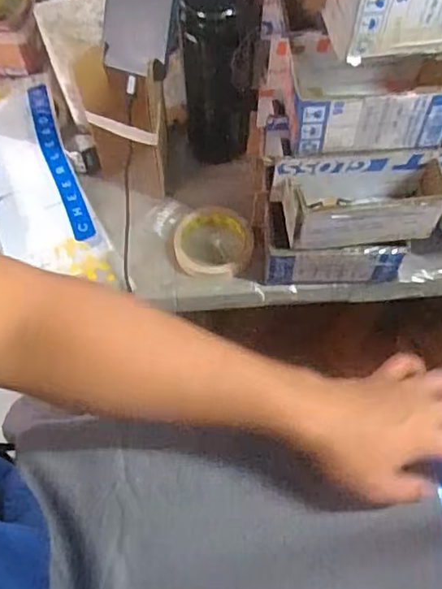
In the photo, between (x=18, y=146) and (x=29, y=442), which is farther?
(x=18, y=146)

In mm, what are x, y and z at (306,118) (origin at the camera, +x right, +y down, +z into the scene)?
(80, -163, 539)

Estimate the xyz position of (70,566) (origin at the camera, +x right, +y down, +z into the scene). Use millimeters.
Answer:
(-116, 210, 453)

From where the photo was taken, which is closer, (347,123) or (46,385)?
(46,385)

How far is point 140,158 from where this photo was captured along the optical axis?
31.60 inches

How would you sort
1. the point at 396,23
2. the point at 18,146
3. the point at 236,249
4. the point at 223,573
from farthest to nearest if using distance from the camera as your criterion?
the point at 18,146, the point at 236,249, the point at 396,23, the point at 223,573

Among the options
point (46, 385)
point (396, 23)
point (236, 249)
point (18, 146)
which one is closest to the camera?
point (46, 385)

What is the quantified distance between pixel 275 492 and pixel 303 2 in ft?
1.560

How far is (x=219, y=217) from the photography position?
0.734 m

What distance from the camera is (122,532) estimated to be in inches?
17.95

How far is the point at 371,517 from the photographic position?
0.453 meters

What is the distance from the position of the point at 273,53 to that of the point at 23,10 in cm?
45.6

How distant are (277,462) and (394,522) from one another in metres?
0.101

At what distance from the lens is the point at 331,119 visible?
54.1 cm

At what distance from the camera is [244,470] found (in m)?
0.472

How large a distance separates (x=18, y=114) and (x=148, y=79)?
0.912 ft

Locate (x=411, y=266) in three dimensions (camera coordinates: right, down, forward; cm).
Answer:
(23.6, -3.4, 71.6)

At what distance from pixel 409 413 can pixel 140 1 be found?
0.945m

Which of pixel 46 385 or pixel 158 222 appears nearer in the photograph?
pixel 46 385

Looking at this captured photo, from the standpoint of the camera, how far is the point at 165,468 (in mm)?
475

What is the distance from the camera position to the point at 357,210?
570 millimetres

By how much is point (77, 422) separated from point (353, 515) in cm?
24.3

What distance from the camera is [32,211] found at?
773 mm
